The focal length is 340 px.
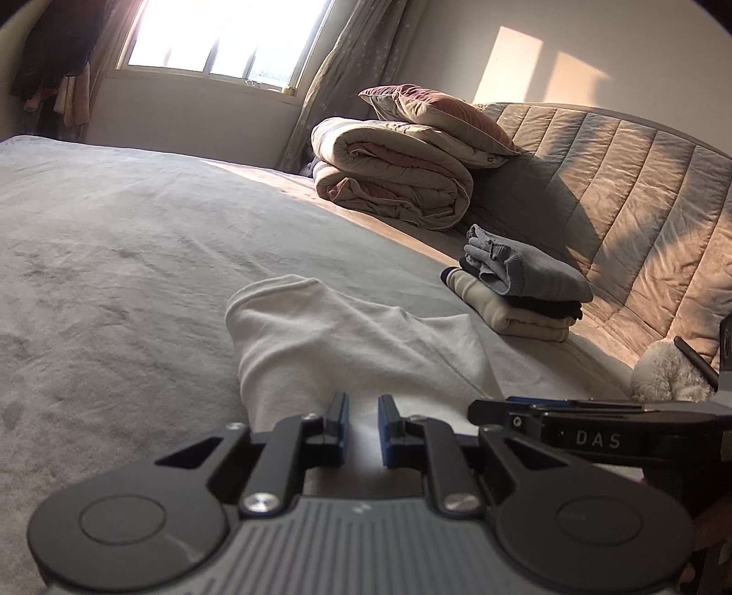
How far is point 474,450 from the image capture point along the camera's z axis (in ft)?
0.300

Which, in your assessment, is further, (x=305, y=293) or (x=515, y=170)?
(x=515, y=170)

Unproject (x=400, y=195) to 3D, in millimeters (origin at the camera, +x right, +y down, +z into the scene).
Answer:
(127, -399, 1017)

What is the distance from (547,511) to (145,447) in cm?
16.5

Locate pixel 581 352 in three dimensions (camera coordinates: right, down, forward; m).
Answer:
(0.382, 0.051, 0.502)

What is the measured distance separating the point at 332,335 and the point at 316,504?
145 mm

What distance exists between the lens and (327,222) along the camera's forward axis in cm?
67.1

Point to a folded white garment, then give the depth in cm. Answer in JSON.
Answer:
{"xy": [357, 338], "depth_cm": 21.0}

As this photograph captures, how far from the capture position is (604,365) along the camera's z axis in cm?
48.5

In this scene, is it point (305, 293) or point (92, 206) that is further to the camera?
point (92, 206)

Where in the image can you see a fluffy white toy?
[663,373]

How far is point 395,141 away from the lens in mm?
923

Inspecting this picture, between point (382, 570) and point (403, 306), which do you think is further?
point (403, 306)

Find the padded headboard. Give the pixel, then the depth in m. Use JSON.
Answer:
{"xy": [617, 192], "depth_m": 0.699}

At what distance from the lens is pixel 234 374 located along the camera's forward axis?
211 mm

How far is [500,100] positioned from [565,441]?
5.362 feet

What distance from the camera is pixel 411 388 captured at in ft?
0.631

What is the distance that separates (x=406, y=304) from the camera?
41.6cm

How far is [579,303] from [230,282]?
0.510 meters

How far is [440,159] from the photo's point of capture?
0.984m
